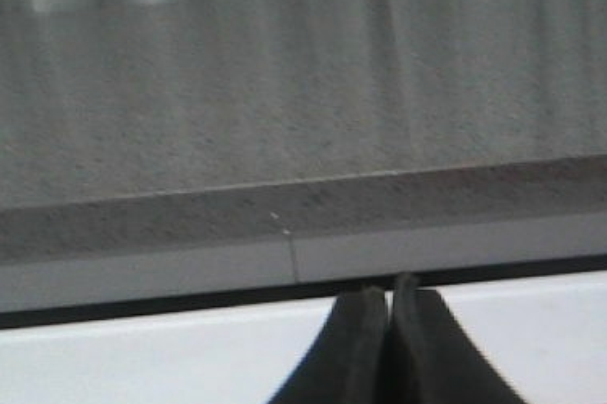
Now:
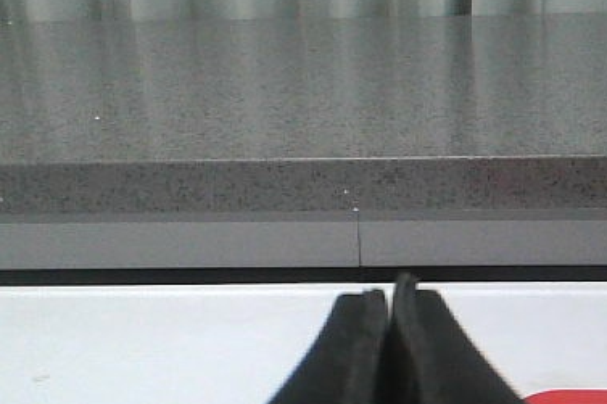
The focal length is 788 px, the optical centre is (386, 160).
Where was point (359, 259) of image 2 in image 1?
[295, 276]
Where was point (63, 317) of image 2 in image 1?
out of view
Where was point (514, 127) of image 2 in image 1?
[436, 132]
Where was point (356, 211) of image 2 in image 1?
[286, 233]
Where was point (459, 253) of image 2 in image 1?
[392, 261]
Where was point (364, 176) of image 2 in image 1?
[292, 199]
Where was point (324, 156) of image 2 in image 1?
[250, 183]
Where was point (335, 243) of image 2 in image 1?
[269, 264]
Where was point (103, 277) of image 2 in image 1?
[35, 317]
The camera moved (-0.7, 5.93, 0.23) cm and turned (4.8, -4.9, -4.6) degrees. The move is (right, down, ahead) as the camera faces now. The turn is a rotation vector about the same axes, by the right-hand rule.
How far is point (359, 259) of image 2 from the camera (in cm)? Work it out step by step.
Match in image 1: (295, 276)
Lens distortion: small
With the camera's turn undone = (295, 276) rotated by (-4.8, 4.9, 4.6) degrees = (350, 338)
Parallax in y = 338 - 259 = 79 px
Pixels from centre = 338 - 160 = 178 px
Depth = (focal length × move down - pixels from centre × move ahead) / parallax = (788 × 5.93 - 178 × 0.23) / 79 = (4672.84 - 40.94) / 79 = 4631.9 / 79 = 58.6 cm
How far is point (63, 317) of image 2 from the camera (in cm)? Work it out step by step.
Match in image 1: out of view, so can't triangulate
Depth ≈ 54.7 cm
